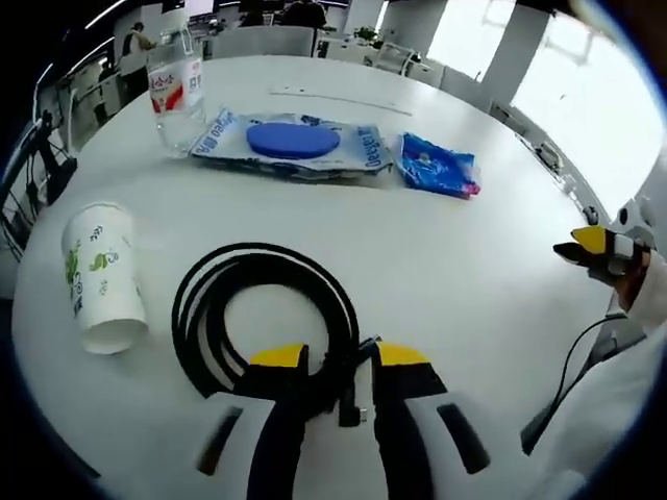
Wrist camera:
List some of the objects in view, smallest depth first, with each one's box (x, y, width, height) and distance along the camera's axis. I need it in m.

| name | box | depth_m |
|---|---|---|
| coiled black cable | [172, 243, 188, 183] | 0.125 |
| wet wipes pack | [190, 108, 203, 72] | 0.224 |
| blue plastic packet | [399, 133, 81, 66] | 0.247 |

